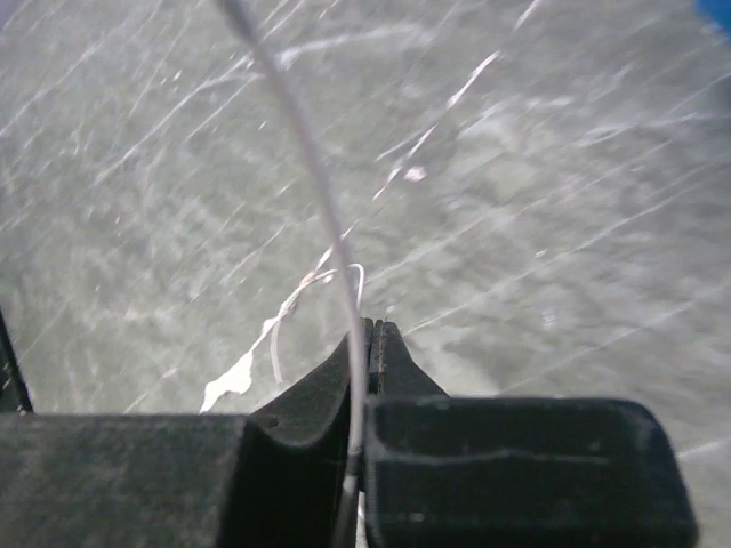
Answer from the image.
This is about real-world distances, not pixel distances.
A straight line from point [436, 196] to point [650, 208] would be 8.2 centimeters long.
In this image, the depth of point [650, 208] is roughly 16.4 centimeters.
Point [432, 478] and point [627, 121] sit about 18.5 centimeters from each other.
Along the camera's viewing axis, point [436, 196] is 20.8 centimeters out.
